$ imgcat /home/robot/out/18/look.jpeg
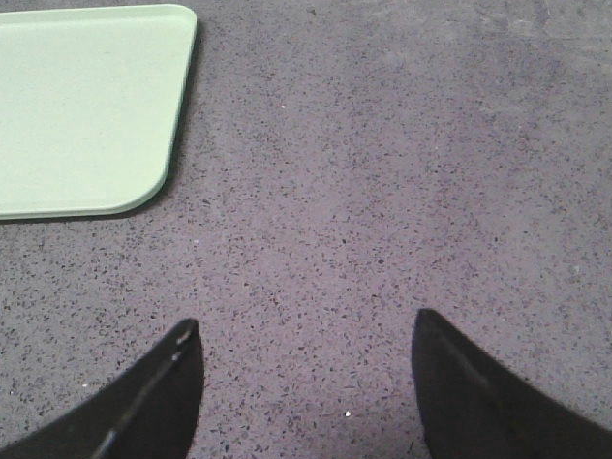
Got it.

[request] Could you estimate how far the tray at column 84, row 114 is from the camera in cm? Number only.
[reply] 38.5
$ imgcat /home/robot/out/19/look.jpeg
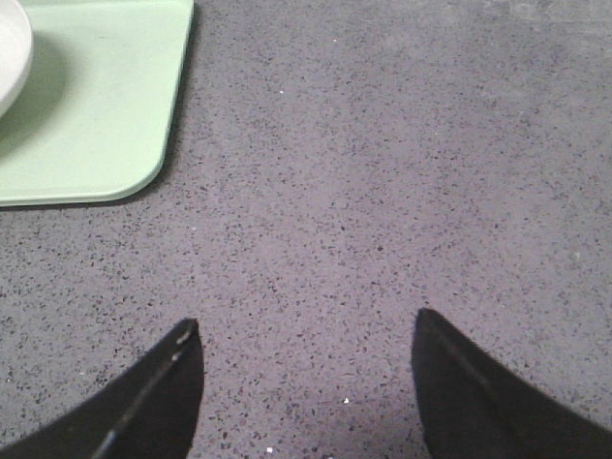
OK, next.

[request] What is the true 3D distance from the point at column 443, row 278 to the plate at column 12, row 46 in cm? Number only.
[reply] 39.4
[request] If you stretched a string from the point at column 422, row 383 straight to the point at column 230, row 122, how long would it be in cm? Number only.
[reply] 29.0
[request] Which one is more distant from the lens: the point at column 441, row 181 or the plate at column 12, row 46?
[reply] plate at column 12, row 46
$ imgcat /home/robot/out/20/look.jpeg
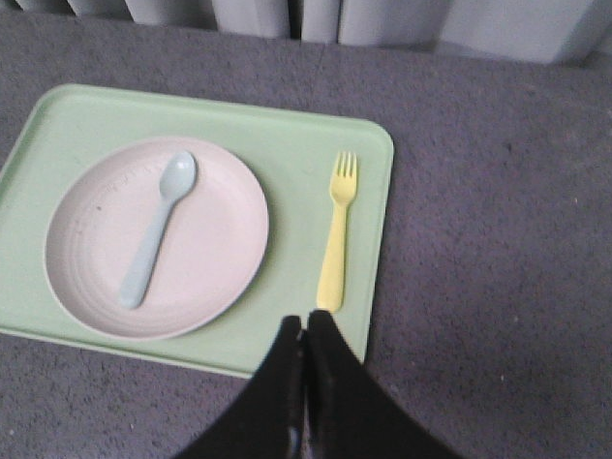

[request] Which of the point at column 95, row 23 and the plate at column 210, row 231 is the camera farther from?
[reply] point at column 95, row 23
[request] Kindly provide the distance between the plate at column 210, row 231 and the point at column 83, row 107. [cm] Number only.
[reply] 20.8
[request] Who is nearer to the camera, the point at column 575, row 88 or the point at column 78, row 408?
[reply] point at column 78, row 408
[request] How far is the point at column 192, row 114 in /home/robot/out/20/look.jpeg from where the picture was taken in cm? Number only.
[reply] 49.7
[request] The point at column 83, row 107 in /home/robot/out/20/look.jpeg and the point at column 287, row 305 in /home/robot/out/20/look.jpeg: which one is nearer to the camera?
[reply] point at column 287, row 305 in /home/robot/out/20/look.jpeg
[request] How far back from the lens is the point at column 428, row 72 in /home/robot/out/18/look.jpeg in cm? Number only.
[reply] 40.6
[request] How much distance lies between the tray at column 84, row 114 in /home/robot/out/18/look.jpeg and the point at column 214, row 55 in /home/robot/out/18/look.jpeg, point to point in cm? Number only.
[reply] 12.6
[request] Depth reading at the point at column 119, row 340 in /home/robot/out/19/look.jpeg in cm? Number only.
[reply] 25.8
